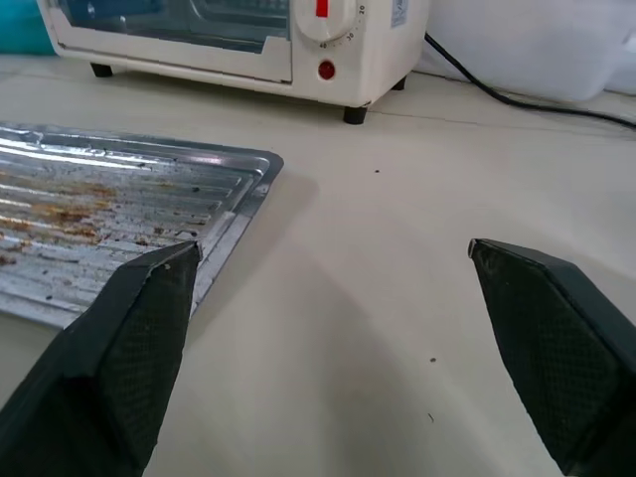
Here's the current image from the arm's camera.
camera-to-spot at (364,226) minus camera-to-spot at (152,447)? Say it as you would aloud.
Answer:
Twelve centimetres.
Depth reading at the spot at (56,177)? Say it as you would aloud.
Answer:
Twenty-two centimetres.
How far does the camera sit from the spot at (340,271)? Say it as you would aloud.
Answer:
Sixteen centimetres.
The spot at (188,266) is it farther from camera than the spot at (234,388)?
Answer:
No.
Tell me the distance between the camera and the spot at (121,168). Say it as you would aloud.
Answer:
Twenty-three centimetres.
